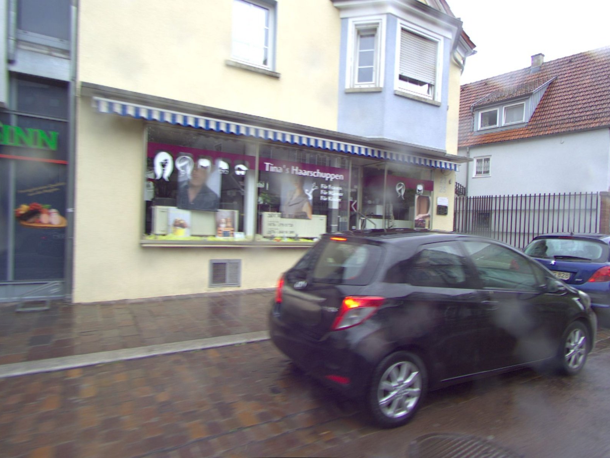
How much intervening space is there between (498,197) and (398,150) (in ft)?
42.9

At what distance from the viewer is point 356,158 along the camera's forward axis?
32.2 ft

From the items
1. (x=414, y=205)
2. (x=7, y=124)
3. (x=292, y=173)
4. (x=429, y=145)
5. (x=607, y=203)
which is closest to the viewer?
(x=7, y=124)

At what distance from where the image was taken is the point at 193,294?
279 inches

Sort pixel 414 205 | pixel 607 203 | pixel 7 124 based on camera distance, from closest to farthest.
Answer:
pixel 7 124
pixel 414 205
pixel 607 203

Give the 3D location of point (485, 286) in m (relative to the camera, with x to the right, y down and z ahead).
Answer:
(1.65, 0.50, 3.46)

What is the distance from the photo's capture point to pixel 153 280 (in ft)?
22.3

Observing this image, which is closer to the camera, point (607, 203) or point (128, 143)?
point (128, 143)

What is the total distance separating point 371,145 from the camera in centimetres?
886

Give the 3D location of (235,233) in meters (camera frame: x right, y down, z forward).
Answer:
(-1.41, 0.09, 7.57)

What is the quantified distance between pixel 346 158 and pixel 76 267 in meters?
6.02

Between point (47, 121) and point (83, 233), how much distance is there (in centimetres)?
188

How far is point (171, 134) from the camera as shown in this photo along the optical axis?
751cm

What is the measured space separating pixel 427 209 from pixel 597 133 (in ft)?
39.1

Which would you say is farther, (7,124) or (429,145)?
(429,145)

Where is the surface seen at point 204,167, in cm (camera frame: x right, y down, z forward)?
(-193, -112, 716)

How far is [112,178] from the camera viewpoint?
6.40 m

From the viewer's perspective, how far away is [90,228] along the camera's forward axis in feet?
20.5

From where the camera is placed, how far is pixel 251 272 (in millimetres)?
7849

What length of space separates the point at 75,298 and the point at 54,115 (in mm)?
2954

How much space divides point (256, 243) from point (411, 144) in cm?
447

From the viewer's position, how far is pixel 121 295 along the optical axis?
21.4 feet

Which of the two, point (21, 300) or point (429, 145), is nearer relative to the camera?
point (21, 300)
